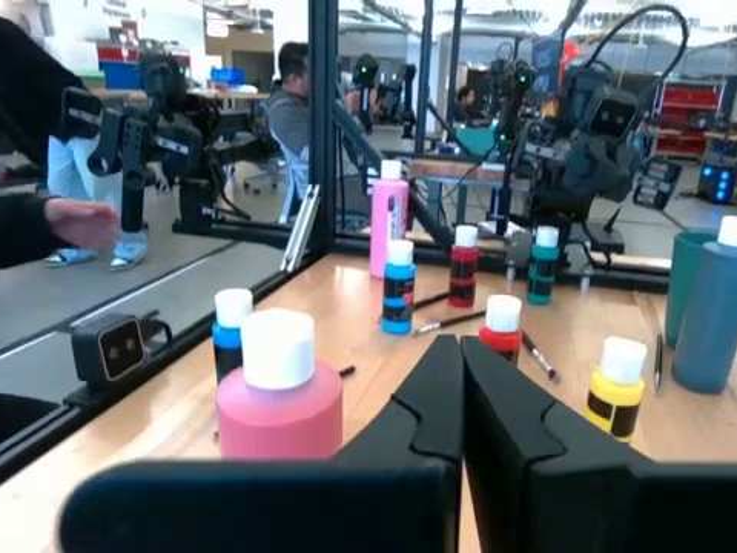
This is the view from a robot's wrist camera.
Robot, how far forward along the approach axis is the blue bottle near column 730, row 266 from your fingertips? Measured along the approach axis, the fingertips are short of the blue bottle near column 730, row 266 by 12.0 in.
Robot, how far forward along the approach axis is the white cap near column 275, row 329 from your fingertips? Measured along the approach axis, the fingertips are short of the white cap near column 275, row 329 by 2.9 in.
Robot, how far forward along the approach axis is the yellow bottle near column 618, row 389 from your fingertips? Measured along the approach axis, the fingertips are short of the yellow bottle near column 618, row 389 by 7.2 in.
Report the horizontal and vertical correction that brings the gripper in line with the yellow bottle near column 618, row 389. Pointing the fingers straight at the yellow bottle near column 618, row 389 calls for a shift of 4.8 in to the right and 5.2 in down.
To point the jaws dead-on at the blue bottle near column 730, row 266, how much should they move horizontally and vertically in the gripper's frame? The in-plane displacement from the gripper axis to the blue bottle near column 730, row 266 amounts to 10.2 in to the right and 3.5 in down.
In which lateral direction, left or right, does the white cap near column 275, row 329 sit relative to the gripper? Relative to the end effector, the white cap near column 275, row 329 falls on the left.
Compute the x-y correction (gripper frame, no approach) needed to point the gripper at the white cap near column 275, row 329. Aligning the claw with the white cap near column 275, row 329 in the gripper frame takes 2.5 in to the left and 1.2 in down.
